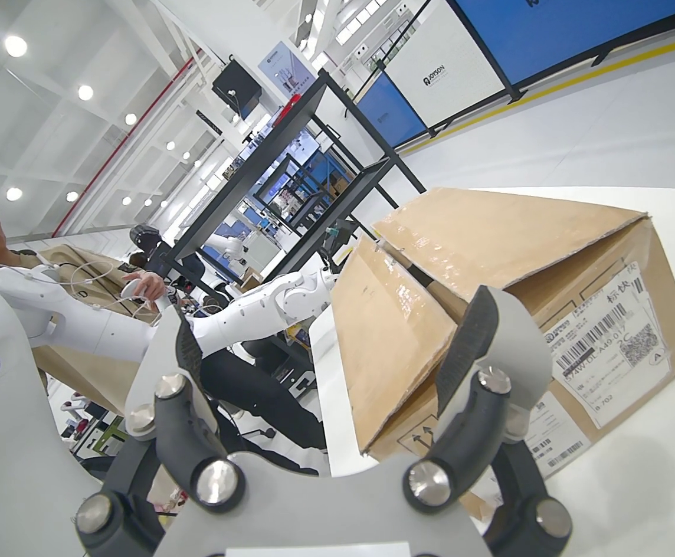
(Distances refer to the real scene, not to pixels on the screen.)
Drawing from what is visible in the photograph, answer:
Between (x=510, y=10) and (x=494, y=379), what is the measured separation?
3.098 m

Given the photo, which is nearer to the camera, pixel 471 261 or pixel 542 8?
pixel 471 261

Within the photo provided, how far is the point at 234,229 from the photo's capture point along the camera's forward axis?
12.498 ft

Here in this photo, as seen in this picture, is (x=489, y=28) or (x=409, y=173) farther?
(x=489, y=28)

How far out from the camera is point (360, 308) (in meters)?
0.339

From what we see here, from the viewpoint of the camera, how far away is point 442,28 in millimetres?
2459

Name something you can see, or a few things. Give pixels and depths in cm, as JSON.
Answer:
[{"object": "box", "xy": [499, 242], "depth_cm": 22.6}]

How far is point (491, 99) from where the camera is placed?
2.676 metres

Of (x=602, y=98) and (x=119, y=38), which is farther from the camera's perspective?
(x=119, y=38)

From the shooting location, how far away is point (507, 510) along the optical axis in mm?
73

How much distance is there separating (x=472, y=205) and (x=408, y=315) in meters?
0.155

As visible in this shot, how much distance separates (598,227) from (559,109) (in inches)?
96.56

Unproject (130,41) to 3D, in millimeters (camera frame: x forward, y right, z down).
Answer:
(3800, -3028, -3450)

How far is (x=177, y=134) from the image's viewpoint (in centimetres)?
505.6

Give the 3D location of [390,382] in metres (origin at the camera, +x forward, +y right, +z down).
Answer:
(0.214, 0.039, 0.081)

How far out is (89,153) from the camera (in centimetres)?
452.6

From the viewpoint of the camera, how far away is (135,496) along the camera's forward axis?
6.9 centimetres

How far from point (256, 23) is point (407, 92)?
195.3 centimetres
